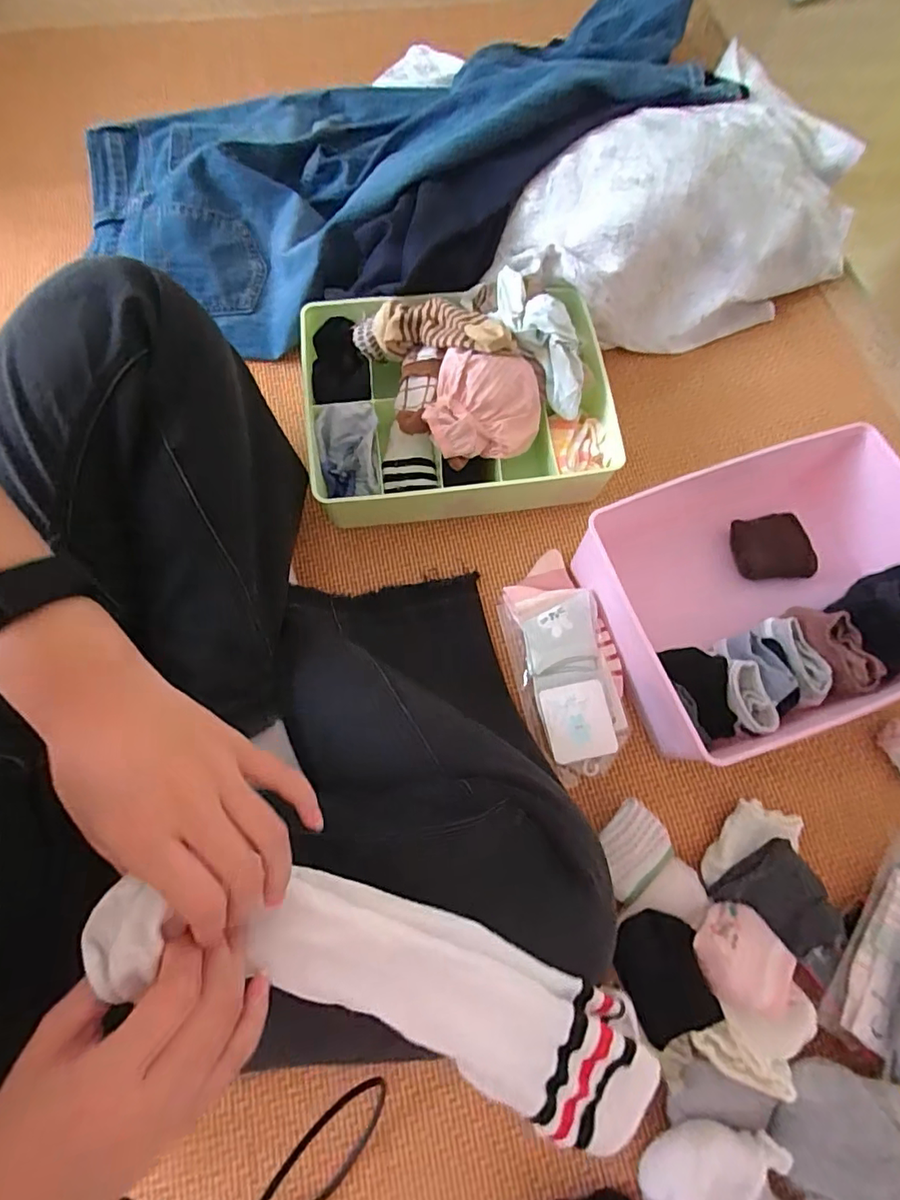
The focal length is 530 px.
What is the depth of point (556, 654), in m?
0.496
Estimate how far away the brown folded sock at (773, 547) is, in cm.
56.7
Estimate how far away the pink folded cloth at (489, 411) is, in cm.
53.0
